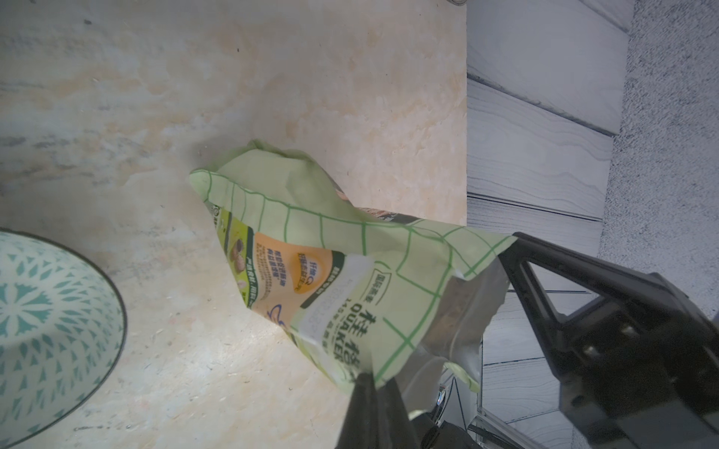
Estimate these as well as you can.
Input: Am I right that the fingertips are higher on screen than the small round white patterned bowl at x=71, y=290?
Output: No.
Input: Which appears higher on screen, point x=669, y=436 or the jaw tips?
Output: In the image, the jaw tips appear higher than point x=669, y=436.
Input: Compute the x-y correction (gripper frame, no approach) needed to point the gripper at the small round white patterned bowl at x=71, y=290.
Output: Go 20.3 centimeters to the left and 2.0 centimeters down.
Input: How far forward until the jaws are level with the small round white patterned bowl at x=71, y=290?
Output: I'd say 7.6 centimeters.
